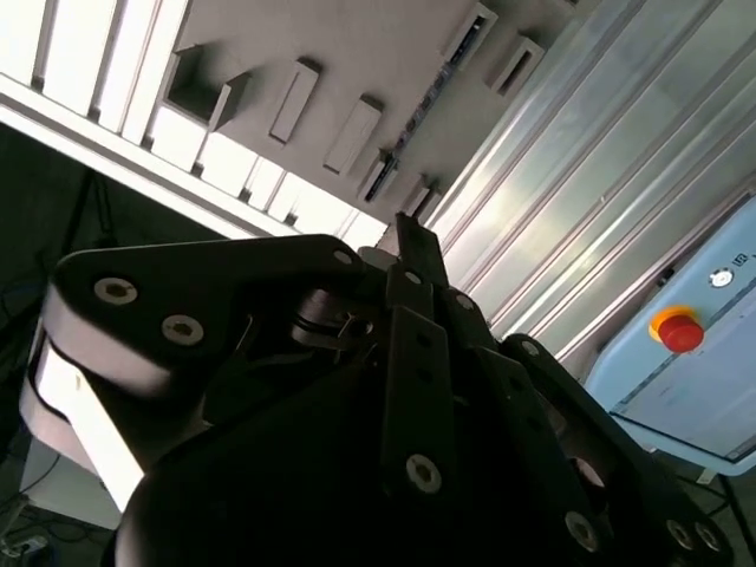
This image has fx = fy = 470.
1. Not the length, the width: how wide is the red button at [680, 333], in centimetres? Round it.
3 cm
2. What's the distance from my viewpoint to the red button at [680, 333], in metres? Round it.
0.35 m
